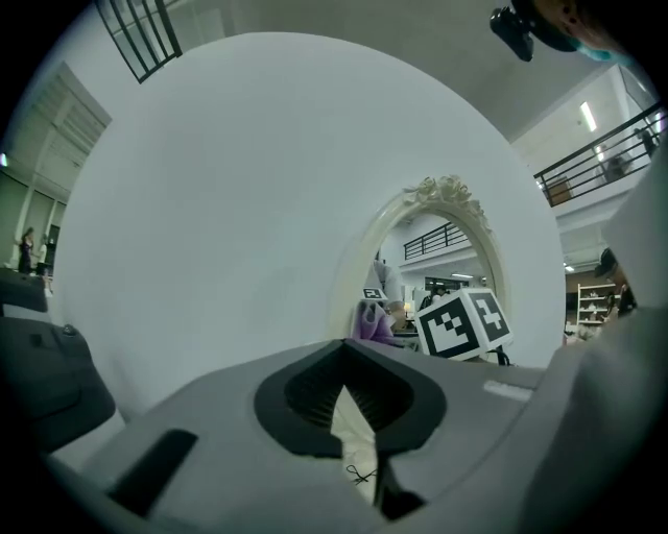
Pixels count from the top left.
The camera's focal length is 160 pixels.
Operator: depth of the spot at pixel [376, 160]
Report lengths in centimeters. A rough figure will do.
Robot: 32 centimeters
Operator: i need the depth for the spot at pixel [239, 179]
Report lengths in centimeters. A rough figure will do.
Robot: 27 centimeters
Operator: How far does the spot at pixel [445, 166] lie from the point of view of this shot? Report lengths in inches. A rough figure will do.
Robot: 14 inches
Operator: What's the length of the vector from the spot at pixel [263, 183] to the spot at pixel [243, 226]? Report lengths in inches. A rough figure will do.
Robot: 4 inches
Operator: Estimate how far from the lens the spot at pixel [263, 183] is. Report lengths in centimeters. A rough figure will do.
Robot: 28 centimeters
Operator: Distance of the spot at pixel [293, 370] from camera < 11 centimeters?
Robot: Yes
